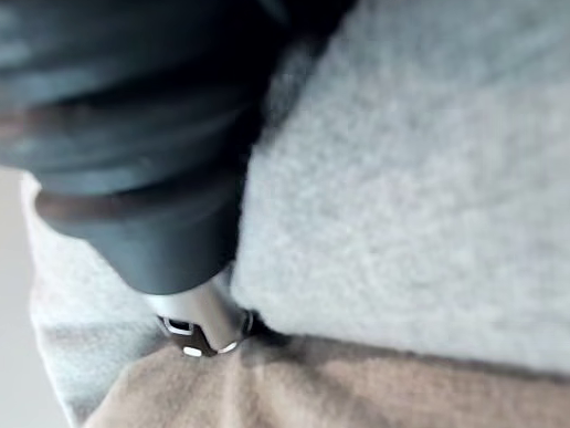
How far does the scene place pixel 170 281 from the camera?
72mm

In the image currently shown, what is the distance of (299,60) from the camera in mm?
60

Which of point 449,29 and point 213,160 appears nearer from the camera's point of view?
point 449,29

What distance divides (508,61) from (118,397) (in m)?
0.11

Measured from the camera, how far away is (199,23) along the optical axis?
0.175 feet

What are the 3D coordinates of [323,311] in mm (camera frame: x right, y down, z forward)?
(8, 20, 68)

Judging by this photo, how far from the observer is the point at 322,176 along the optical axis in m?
0.06

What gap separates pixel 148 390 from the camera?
3.38 inches

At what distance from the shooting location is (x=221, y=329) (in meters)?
0.08

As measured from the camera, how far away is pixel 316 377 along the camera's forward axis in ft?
0.22

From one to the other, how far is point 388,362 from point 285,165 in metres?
0.04

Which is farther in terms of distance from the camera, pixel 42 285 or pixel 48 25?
pixel 42 285

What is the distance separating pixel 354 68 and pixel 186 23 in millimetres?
26

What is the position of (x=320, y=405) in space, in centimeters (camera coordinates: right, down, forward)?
(0.7, 3.7, 6.1)

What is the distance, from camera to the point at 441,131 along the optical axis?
0.05 meters

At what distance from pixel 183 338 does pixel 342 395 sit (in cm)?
4.4

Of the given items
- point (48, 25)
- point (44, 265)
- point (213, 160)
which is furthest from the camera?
point (44, 265)

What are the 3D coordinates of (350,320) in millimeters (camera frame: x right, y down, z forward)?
(13, 21, 65)

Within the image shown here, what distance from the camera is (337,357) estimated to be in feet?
0.23

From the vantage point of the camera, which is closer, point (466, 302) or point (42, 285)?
point (466, 302)

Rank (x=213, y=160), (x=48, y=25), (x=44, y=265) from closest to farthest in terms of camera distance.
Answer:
(x=48, y=25)
(x=213, y=160)
(x=44, y=265)

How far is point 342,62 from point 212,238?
4.1 cm

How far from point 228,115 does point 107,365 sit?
0.302 ft
